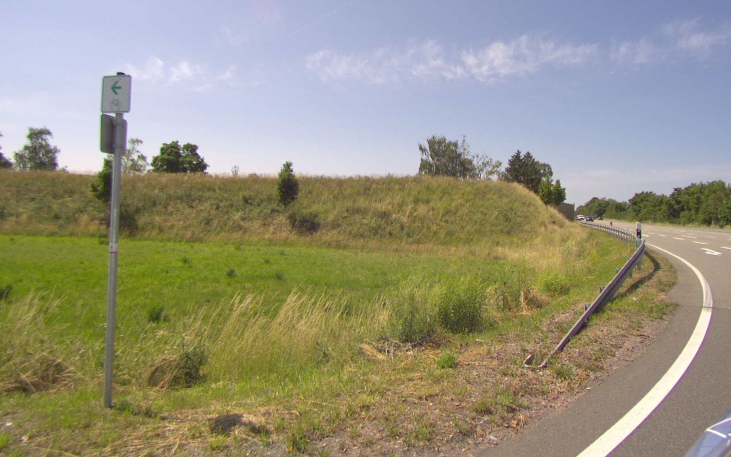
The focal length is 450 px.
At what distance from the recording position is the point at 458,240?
40.0 metres

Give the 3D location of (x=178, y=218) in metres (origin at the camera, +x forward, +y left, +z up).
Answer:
(39.99, 16.81, 0.85)

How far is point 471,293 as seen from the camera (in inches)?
696

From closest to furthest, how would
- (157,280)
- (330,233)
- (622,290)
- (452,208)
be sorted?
1. (622,290)
2. (157,280)
3. (330,233)
4. (452,208)

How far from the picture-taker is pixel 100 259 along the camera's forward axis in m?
23.8

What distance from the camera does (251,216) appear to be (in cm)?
4096

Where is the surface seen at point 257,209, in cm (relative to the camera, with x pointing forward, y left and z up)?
(4193, 1020, 177)

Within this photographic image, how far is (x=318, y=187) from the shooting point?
45.5 m

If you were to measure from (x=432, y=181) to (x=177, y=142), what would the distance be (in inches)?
1484

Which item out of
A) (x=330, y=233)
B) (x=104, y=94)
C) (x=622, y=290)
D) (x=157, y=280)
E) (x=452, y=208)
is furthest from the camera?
(x=452, y=208)

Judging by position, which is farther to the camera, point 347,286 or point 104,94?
point 347,286

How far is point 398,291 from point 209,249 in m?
19.8

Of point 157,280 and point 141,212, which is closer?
point 157,280

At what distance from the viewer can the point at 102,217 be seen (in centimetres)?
4023

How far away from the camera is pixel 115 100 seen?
362cm

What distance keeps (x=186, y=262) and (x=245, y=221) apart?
16.5 metres

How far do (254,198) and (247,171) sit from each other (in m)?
4.63

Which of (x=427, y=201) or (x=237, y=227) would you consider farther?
(x=427, y=201)

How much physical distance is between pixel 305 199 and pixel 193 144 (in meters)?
28.3

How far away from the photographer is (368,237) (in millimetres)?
38814

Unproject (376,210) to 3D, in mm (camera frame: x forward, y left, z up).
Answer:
(42145, -1010, 1651)

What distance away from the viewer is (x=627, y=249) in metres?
20.0

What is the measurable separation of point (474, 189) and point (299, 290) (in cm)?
3464
